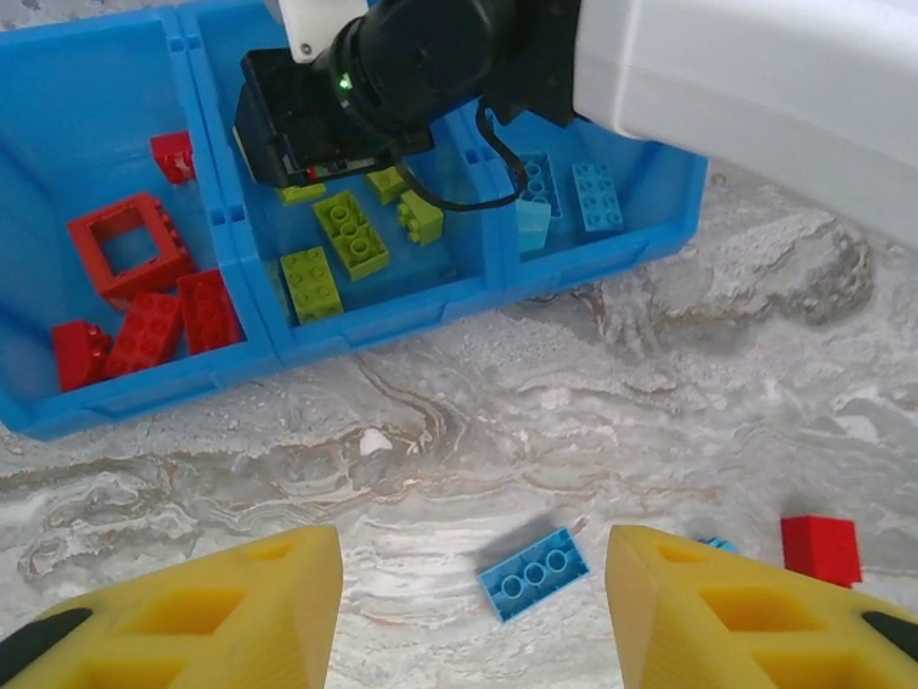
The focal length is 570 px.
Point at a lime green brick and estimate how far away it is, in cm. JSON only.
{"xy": [362, 250], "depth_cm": 42.0}
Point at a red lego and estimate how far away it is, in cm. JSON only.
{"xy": [138, 211], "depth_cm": 40.1}
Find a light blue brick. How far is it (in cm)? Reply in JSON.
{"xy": [537, 573], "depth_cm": 35.1}
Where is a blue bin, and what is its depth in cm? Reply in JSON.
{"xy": [93, 86], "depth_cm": 37.9}
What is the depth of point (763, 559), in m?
0.38
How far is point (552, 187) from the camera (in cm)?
44.2
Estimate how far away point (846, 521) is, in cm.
36.3
